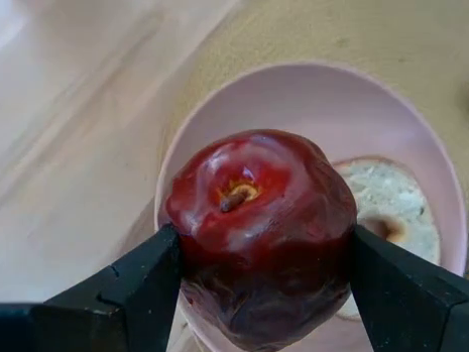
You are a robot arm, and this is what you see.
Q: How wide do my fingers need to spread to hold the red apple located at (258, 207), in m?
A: 0.063 metres
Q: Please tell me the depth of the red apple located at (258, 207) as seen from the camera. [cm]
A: 9.4 centimetres
